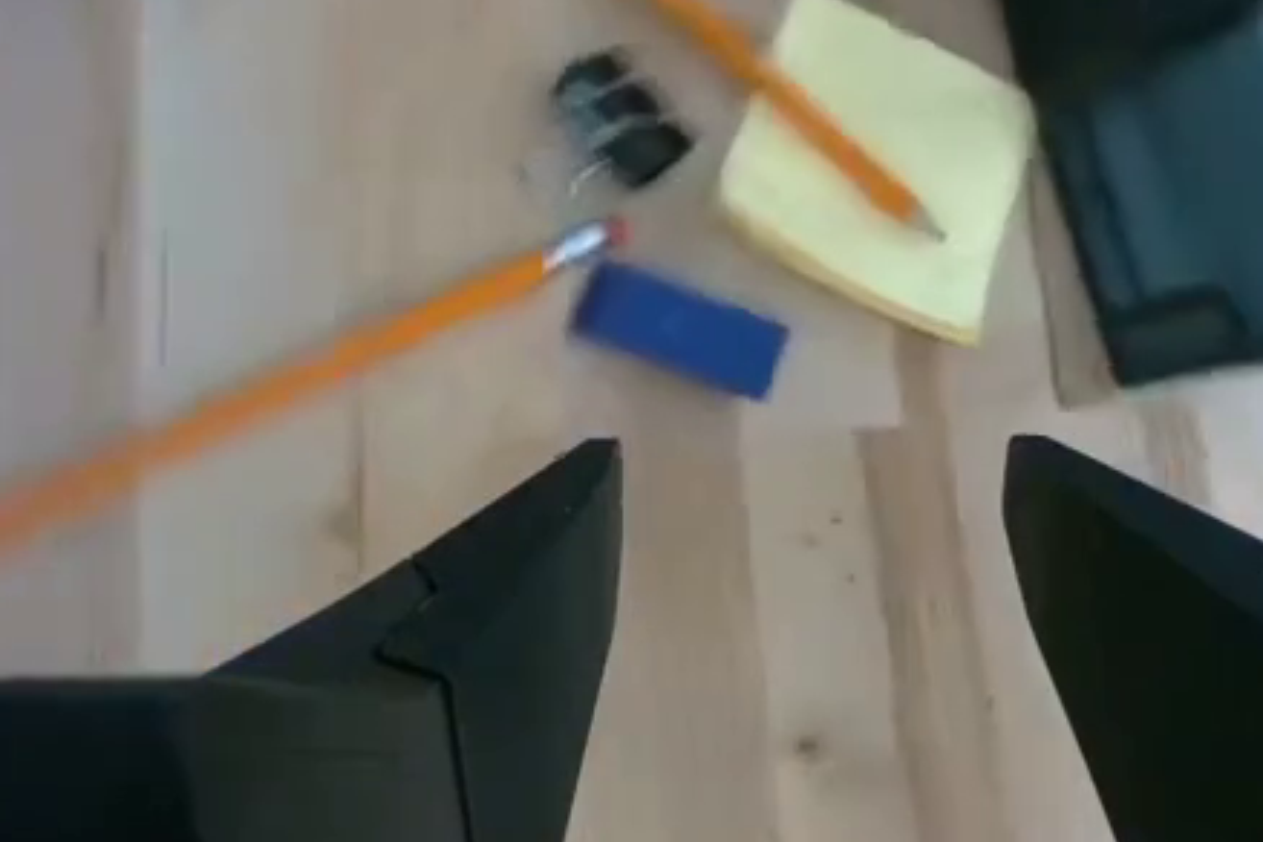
Query: Judging by the image, how wide do you think the blue block is?
Result: 0.8 inches
Query: What's the length of the vector from the blue block located at (650, 318) to the black binder clip located at (630, 139)?
A) 1.7 inches
B) 0.4 inches
C) 0.8 inches
Result: A)
Query: distance camera the black binder clip located at (630, 139)
A) 8.8 inches
B) 16.5 inches
Result: A)
